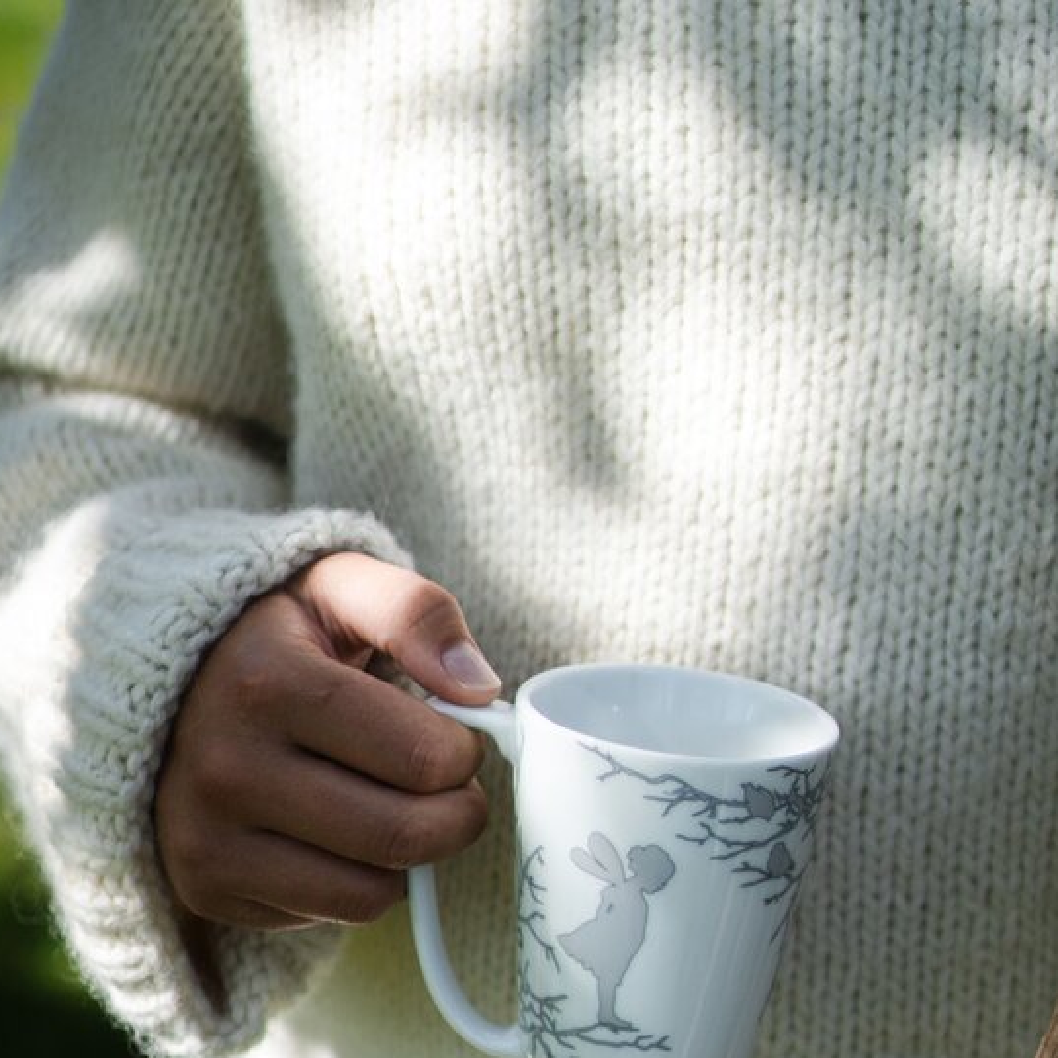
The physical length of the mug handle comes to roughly 3.5 inches.
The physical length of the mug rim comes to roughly 3.3 inches.
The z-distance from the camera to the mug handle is 31.0 inches.
